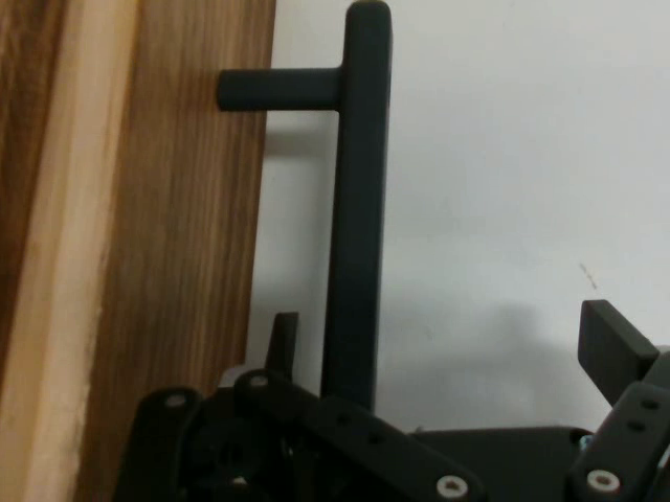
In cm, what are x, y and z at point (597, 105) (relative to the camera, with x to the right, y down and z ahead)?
(9.7, -5.4, 23.6)

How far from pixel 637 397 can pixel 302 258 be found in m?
0.146

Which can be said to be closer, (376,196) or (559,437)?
(559,437)

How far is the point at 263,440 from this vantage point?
12.7cm

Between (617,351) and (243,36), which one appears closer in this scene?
(617,351)

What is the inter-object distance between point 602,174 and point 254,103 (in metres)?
0.126

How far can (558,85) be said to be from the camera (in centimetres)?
24.1

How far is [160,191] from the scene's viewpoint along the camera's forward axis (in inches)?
6.56

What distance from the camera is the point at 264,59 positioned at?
25.5 centimetres

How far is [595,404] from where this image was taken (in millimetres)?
212

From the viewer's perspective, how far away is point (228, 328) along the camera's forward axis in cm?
21.8

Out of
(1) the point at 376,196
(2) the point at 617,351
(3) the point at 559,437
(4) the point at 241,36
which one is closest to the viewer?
(3) the point at 559,437

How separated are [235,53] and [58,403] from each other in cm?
13.4

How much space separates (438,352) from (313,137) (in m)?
0.098

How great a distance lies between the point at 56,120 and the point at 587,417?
18.2 centimetres

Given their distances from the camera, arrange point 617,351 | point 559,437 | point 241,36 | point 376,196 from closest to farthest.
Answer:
point 559,437 → point 617,351 → point 376,196 → point 241,36

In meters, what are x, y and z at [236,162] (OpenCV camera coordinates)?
(-0.035, -0.031, 0.222)

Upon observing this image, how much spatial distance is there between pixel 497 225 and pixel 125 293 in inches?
5.42

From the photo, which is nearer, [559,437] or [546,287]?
[559,437]

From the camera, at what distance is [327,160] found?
25.1 centimetres

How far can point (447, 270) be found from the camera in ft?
0.760

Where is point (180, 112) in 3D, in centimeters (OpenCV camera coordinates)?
(-4.3, -3.9, 17.8)

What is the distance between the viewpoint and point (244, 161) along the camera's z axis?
0.759 ft
